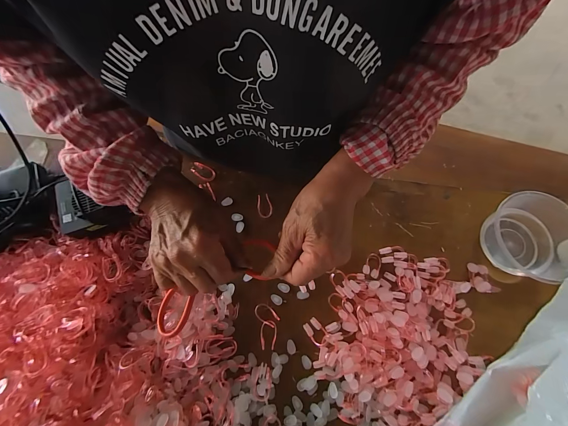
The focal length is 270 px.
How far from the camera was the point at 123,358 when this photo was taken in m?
0.322

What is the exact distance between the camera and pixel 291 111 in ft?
0.674

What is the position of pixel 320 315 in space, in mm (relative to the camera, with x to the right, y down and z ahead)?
(49, 137, 365)

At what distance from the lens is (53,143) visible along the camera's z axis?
442mm

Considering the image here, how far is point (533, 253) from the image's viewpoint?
14.89 inches

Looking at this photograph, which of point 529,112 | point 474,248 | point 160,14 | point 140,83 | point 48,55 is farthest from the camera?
point 529,112

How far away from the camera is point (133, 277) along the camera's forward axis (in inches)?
14.44

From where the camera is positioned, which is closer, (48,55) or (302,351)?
(48,55)

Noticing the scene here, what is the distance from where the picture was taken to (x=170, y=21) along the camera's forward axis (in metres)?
0.149

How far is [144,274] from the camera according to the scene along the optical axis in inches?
14.66

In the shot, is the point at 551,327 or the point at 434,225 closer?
the point at 551,327

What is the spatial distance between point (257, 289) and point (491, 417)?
314 millimetres

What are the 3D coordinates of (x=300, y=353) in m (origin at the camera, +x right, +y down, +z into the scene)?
(0.022, 0.186, 0.357)

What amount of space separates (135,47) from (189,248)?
155 millimetres

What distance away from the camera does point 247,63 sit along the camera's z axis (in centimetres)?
17.6

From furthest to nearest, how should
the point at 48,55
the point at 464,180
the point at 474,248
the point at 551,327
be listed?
the point at 464,180, the point at 474,248, the point at 551,327, the point at 48,55

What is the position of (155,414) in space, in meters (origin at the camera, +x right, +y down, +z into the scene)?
(-0.148, 0.233, 0.313)

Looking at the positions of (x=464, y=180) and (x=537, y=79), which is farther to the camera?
(x=537, y=79)

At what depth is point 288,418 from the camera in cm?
33.4

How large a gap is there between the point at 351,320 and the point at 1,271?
0.457 m

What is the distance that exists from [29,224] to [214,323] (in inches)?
11.89

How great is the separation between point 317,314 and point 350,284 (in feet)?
0.197

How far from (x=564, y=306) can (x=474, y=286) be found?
90 mm
